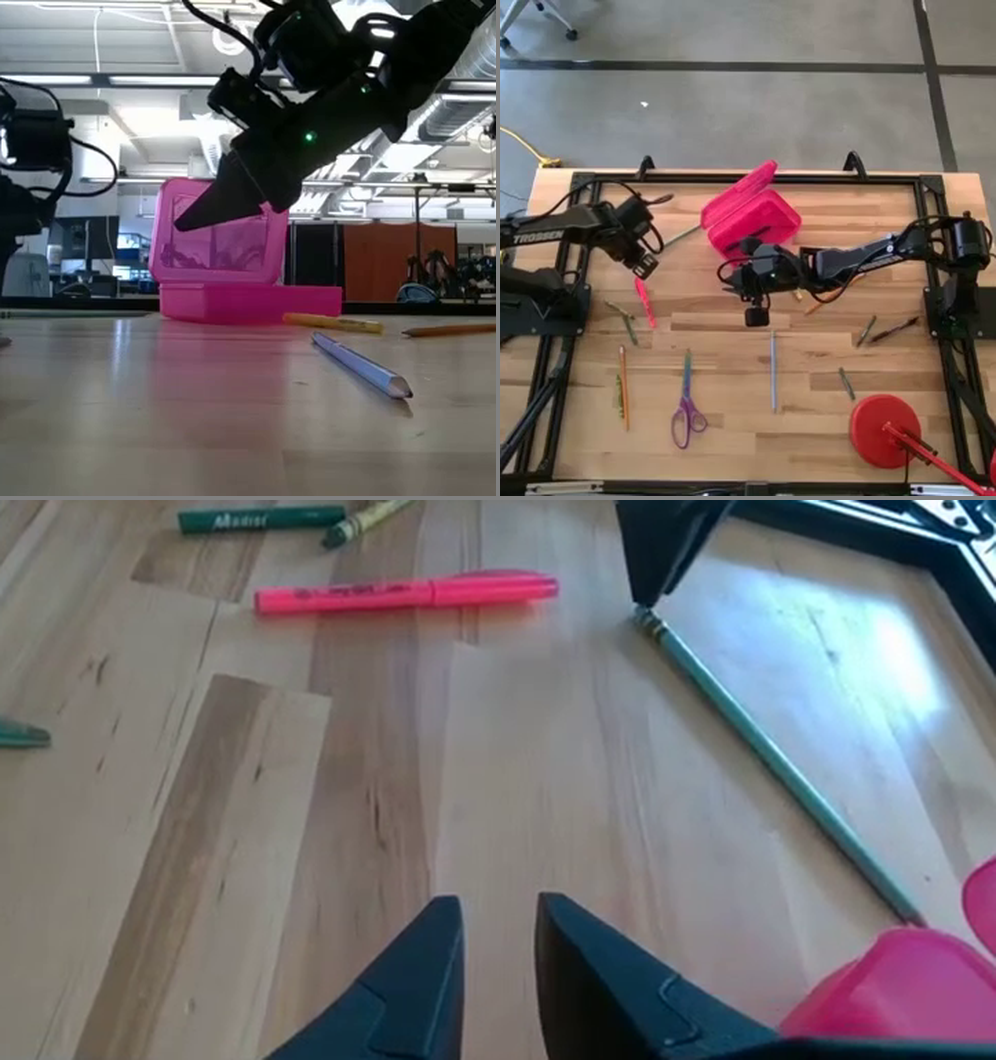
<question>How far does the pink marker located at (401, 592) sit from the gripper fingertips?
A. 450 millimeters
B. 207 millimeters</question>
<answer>B.</answer>
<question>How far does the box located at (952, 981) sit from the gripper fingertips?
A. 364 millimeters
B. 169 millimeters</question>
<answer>B.</answer>
